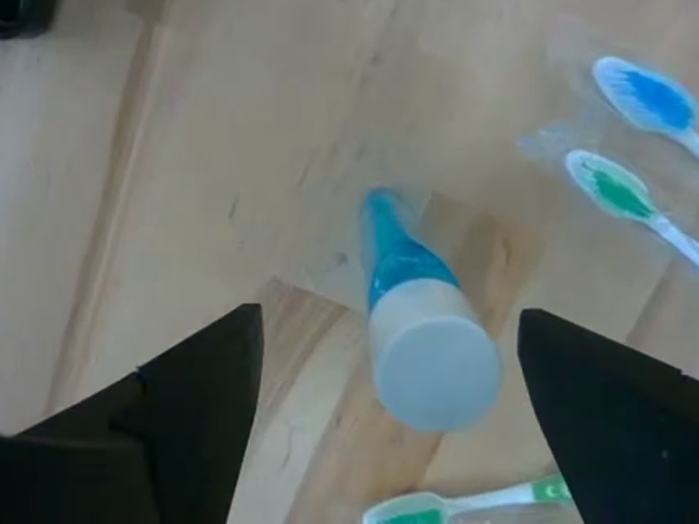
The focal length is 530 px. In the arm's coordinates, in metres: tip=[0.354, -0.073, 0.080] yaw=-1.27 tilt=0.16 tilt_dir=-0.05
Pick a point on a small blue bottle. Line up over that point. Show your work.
Small blue bottle: pixel (414, 326)
Where the gripper would land: (393, 327)
Offset right in the image ≈ 0.001 m
Offset up in the image ≈ 0.006 m
Image right, in the arm's axes = (cos(yaw), sin(yaw)) = (cos(-1.27), sin(-1.27)) = (0.296, -0.955)
Image up, in the arm's axes = (-sin(yaw), cos(yaw)) = (0.955, 0.296)
Move = offset right × image right + offset up × image up = 0.001 × (0.296, -0.955) + 0.006 × (0.955, 0.296) = (0.006, 0.001) m
New position = tip + move = (0.354, -0.073) + (0.006, 0.001) = (0.360, -0.072) m
Distance to move = √(0.006² + 0.001²) = 0.006 m
Lined up before the move (within 0.02 m)? 0.006 < 0.02, so yes
